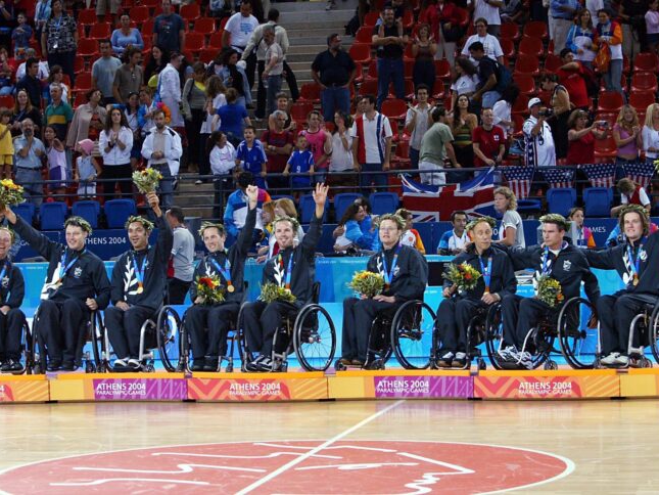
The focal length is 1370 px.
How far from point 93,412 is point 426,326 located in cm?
342

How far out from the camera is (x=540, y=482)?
7.96 meters

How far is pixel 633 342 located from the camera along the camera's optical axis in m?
11.7

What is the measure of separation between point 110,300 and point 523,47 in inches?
374

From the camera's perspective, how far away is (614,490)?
25.0ft

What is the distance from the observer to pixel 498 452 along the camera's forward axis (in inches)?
356

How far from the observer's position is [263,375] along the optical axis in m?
12.1

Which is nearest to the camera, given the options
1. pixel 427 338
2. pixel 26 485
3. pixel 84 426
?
pixel 26 485

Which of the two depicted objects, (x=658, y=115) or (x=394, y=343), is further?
(x=658, y=115)

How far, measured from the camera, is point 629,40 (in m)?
20.3

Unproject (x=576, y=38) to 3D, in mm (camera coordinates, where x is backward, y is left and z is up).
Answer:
(-19228, -3458, 2922)

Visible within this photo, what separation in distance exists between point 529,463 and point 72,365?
18.0 ft

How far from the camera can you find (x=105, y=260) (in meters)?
17.4

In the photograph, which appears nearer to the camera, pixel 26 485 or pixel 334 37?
pixel 26 485

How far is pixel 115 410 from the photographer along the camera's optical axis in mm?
11761

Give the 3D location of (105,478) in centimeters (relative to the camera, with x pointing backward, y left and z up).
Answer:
(-832, 136, -140)

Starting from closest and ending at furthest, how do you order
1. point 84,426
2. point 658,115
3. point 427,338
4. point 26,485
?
1. point 26,485
2. point 84,426
3. point 427,338
4. point 658,115

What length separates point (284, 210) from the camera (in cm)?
1441

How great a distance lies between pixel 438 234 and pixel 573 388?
5.18m

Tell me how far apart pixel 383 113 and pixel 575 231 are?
525cm

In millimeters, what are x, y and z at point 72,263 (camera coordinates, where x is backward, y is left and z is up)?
(-12892, 2417, -149)

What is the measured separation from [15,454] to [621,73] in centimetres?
1263

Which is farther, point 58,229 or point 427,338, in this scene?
point 58,229
